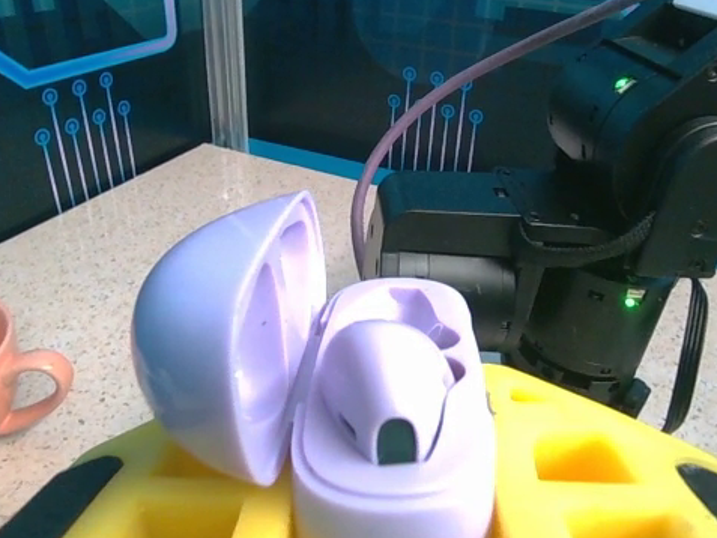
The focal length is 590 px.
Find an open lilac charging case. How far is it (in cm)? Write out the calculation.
Location: (360, 456)
Edges: (169, 250), (490, 505)
Span in the image = √((490 - 169)² + (505 - 250)²) = 410 px
Actual span ≈ 4.0 cm
Depth = focal length · actual span / span in the image = 590 · 4.0 / 410 = 5.8 cm
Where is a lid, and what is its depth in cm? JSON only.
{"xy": [217, 335], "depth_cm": 5.1}
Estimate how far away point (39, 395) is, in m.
0.408
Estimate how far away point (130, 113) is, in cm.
71.1
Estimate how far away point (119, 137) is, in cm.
70.1
